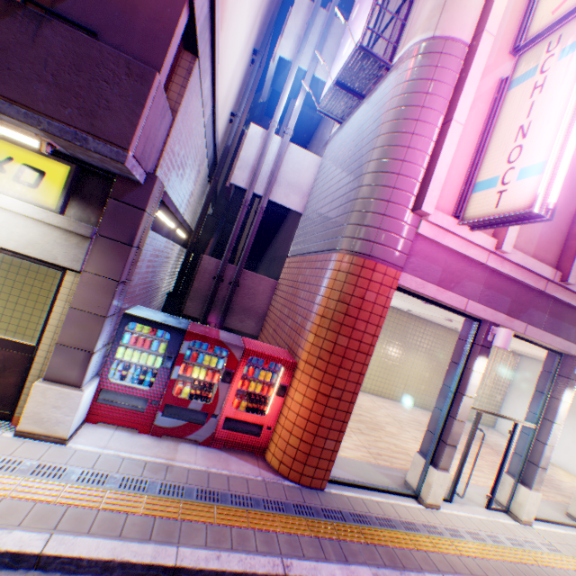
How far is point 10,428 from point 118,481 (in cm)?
188

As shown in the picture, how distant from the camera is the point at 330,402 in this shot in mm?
5469

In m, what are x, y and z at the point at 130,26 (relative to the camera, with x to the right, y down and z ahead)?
(-1.96, -3.26, 3.59)

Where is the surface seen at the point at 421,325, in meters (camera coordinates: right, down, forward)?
(6.79, 1.90, 14.64)

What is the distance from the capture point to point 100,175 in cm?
447

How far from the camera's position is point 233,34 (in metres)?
6.67

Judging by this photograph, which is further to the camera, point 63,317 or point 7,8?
point 63,317

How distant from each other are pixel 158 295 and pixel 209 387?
4745 mm

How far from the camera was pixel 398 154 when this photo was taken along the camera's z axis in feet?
18.3

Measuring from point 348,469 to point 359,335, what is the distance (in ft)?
11.4

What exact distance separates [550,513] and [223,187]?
2054cm

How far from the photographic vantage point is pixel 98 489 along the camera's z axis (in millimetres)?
3885

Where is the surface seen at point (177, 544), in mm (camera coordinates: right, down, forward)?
(-1352, 3151, 3531)

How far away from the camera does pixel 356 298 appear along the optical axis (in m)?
5.51

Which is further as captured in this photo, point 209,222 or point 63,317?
point 209,222

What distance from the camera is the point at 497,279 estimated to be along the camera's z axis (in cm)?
623

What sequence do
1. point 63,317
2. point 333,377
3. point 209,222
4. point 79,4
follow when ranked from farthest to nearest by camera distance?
1. point 209,222
2. point 333,377
3. point 63,317
4. point 79,4

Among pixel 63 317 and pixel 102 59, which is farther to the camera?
pixel 63 317

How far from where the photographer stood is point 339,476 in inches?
238

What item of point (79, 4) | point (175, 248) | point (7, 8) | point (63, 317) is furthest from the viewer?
point (175, 248)

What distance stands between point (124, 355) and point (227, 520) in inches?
129

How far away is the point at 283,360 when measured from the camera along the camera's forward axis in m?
5.83

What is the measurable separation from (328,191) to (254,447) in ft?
21.7
